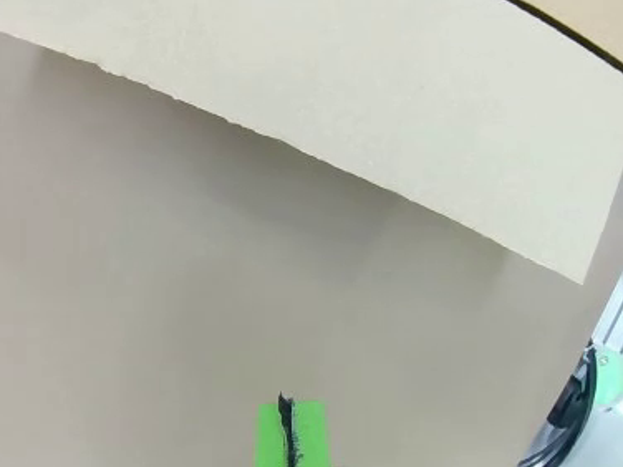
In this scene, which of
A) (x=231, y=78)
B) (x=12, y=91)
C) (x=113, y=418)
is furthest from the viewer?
(x=113, y=418)

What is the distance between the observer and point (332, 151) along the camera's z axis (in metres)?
0.288

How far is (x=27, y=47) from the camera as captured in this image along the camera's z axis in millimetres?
380

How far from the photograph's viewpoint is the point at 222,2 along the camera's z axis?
27.8 centimetres

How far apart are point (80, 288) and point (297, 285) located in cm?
15.6

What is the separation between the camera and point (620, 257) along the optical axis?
1.429 ft

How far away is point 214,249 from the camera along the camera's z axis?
16.18 inches

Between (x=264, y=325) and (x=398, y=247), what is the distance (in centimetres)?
10.9

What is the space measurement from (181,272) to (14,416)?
185 mm

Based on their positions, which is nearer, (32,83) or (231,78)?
(231,78)

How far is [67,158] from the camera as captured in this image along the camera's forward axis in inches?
15.52

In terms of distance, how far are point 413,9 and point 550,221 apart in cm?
13.0

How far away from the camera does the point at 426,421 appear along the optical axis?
44.1cm

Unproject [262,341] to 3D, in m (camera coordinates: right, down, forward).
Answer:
(-0.034, 0.077, 0.423)

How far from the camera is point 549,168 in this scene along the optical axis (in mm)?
299

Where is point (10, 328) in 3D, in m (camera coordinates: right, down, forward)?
(-0.225, 0.071, 0.409)

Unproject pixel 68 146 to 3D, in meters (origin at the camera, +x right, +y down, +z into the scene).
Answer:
(-0.168, -0.063, 0.393)

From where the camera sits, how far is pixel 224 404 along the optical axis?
428mm

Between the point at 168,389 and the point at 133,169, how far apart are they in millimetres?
163

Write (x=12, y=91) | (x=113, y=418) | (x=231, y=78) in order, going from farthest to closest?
(x=113, y=418), (x=12, y=91), (x=231, y=78)

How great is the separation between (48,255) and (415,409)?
295 mm

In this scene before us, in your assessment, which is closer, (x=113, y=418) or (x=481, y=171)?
(x=481, y=171)
